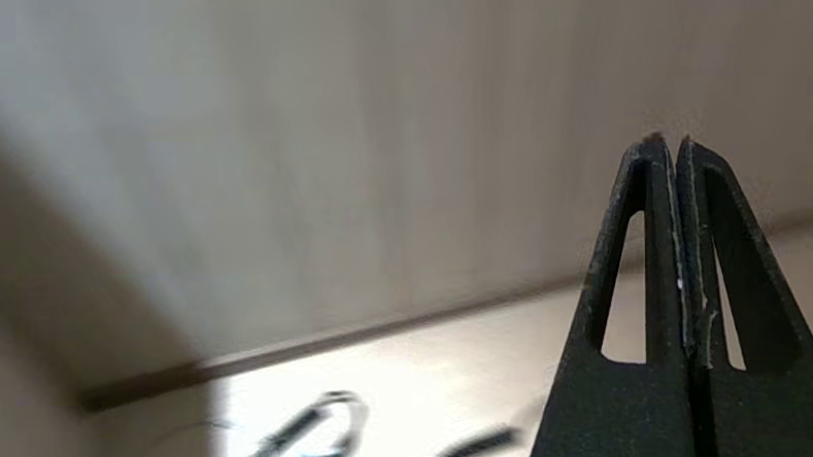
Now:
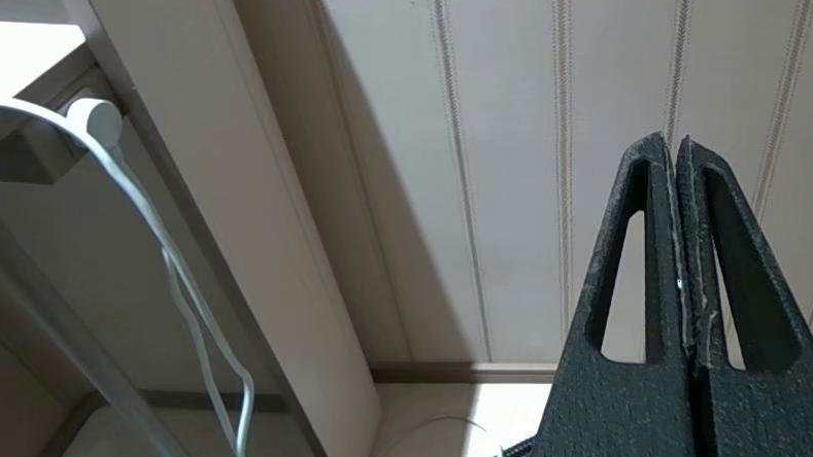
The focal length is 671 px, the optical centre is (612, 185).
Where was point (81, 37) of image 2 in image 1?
out of view
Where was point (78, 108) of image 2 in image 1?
out of view
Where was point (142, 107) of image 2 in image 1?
out of view
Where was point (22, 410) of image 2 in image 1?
out of view
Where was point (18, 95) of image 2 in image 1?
out of view
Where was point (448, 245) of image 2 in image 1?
[148, 241]
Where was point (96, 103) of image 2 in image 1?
out of view
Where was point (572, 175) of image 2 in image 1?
[288, 144]
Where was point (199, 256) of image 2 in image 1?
out of view
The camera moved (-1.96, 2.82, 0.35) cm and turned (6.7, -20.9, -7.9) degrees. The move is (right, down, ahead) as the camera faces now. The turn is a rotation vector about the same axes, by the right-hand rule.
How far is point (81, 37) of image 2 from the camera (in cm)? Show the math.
In image 1: out of view, so can't triangulate
Depth ~ 44.9 cm
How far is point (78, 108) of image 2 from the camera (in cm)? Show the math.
In image 1: out of view, so can't triangulate
Depth ~ 43.3 cm
